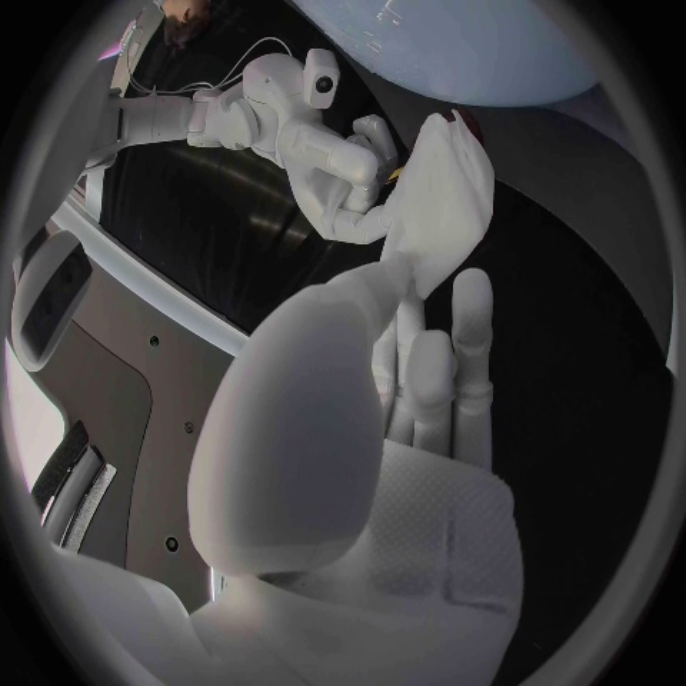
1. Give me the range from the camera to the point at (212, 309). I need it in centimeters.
142.4 centimeters.
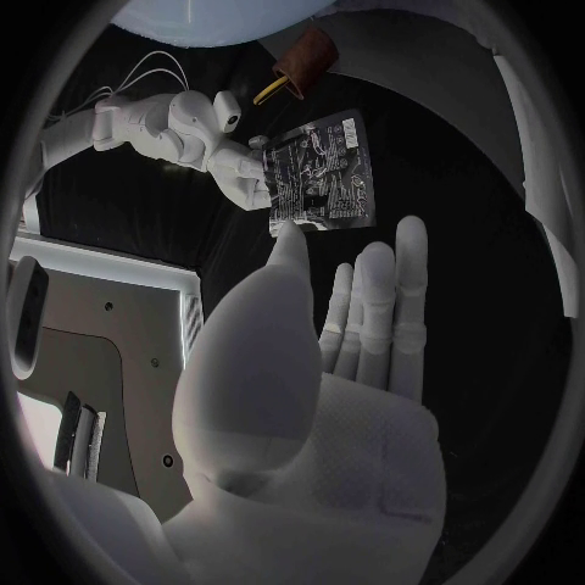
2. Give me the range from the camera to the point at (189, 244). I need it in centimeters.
130.2 centimeters.
